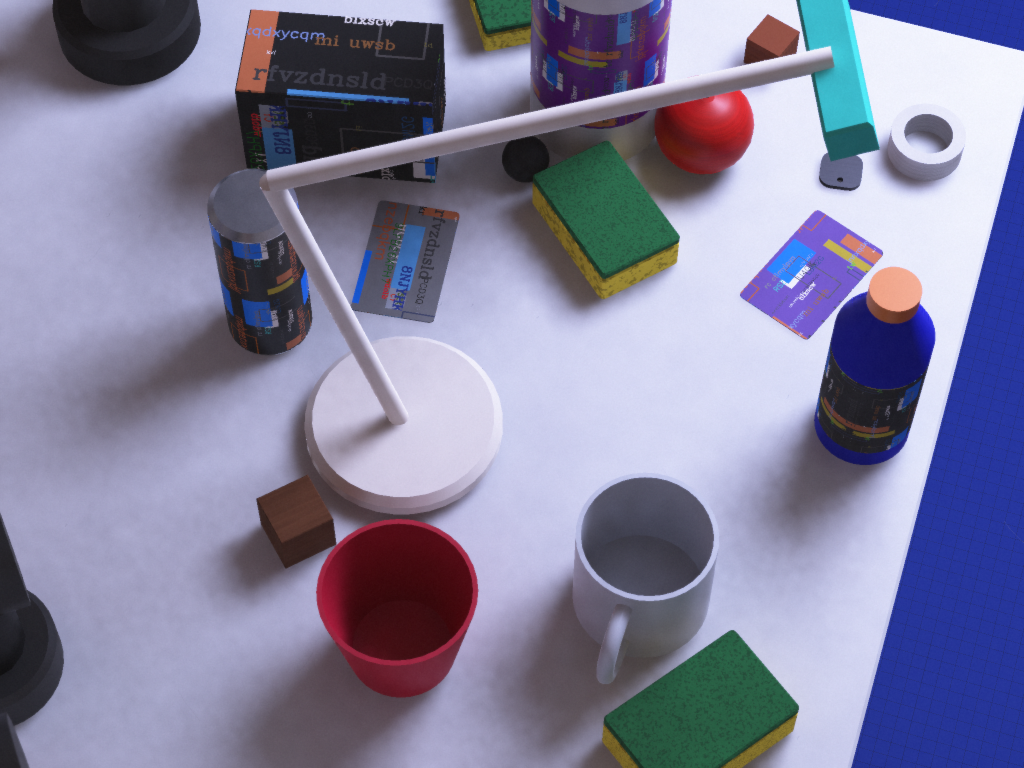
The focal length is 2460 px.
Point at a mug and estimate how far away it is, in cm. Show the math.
Position in the image: (643, 558)
Opposite edges: (640, 657), (650, 473)
Size in the image = sqrt((650 - 640)**2 + (657 - 473)**2) = 184 px
True size ~ 10.9 cm
Distance from the camera = focal length * true size / size in the image = 2460 * 10.9 / 184 = 145.7 cm
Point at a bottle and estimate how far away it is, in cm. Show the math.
Position in the image: (875, 370)
Opposite edges: (828, 352), (924, 378)
Size in the image = sqrt((924 - 828)**2 + (378 - 352)**2) = 99 px
True size ~ 5.7 cm
Distance from the camera = focal length * true size / size in the image = 2460 * 5.7 / 99 = 141.6 cm
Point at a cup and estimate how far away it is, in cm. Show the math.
Position in the image: (398, 604)
Opposite edges: (360, 679), (426, 524)
Size in the image = sqrt((426 - 360)**2 + (679 - 524)**2) = 168 px
True size ~ 9.6 cm
Distance from the camera = focal length * true size / size in the image = 2460 * 9.6 / 168 = 140.6 cm
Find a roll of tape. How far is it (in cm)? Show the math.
Position in the image: (931, 123)
Opposite edges: (917, 179), (935, 105)
Size in the image = sqrt((935 - 917)**2 + (179 - 105)**2) = 76 px
True size ~ 5.2 cm
Distance from the camera = focal length * true size / size in the image = 2460 * 5.2 / 76 = 168.3 cm
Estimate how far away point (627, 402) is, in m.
1.524
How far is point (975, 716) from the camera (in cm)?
214.4
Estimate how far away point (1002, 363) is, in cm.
232.7
